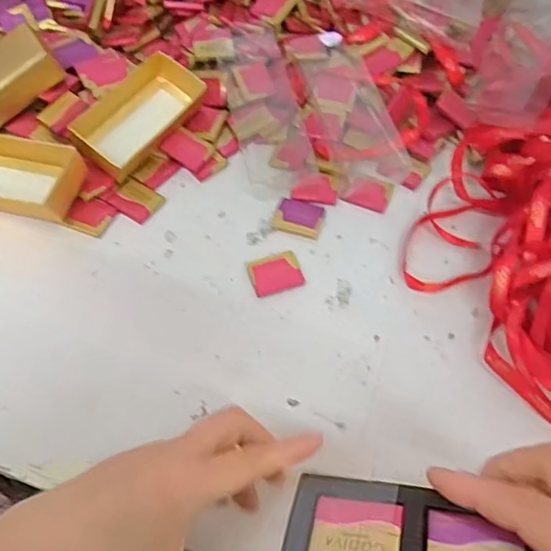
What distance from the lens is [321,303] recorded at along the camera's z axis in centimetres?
43.5

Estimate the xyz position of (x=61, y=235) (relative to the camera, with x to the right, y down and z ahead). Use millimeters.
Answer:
(-177, -33, 463)

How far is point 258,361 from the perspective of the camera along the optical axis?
41.0 centimetres

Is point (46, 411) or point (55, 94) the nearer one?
point (46, 411)

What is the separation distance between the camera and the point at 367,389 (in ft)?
1.305

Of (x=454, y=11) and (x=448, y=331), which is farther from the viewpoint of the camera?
(x=454, y=11)

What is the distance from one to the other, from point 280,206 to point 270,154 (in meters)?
0.060

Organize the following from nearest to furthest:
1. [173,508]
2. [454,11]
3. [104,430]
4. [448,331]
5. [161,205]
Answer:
[173,508], [104,430], [448,331], [161,205], [454,11]

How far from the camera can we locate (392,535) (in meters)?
0.241

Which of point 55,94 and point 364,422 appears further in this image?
point 55,94

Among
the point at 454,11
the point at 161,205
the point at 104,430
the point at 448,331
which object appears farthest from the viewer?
the point at 454,11

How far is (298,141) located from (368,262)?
136 millimetres

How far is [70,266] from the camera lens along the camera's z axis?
450 millimetres

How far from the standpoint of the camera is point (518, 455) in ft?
0.801

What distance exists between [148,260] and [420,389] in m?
0.232

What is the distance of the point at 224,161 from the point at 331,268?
0.477ft

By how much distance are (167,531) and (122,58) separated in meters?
0.441

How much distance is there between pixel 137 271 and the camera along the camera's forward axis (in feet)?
1.468

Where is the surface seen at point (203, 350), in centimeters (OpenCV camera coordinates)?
(-5.3, 5.5, 41.2)

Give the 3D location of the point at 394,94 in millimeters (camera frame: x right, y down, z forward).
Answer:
(111, -169, 523)

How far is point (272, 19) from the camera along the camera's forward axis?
1.784 ft

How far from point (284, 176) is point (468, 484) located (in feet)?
1.040

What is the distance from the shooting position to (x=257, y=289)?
43.5cm
